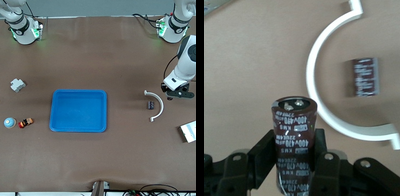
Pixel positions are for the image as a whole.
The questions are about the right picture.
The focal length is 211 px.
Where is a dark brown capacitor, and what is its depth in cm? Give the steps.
Pixel: (294, 118)
Endpoints: (275, 146), (313, 146)
Size in the image = 313 - 275 = 38 px
True size ~ 2.3 cm
Depth = focal length * true size / size in the image = 211 * 2.3 / 38 = 12.8 cm
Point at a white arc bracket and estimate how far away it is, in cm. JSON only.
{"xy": [311, 71], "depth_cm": 26.2}
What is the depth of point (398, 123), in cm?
28.3
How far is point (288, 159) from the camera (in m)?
0.13
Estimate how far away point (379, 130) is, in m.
0.28
